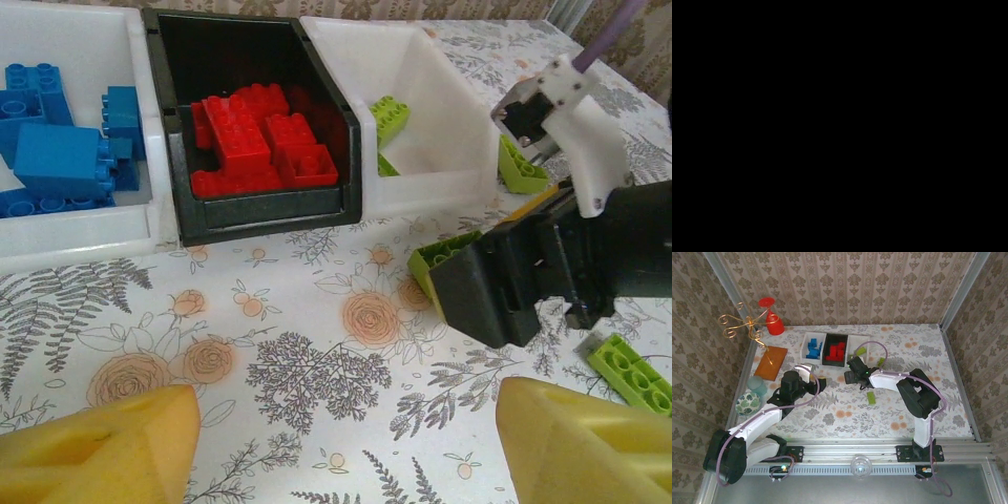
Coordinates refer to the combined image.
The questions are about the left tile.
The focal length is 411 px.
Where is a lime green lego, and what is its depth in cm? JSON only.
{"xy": [389, 113], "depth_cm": 38.4}
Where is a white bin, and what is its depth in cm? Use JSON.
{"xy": [441, 179], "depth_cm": 30.7}
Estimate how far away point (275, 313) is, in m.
0.260
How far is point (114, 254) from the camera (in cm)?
22.8
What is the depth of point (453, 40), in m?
0.572
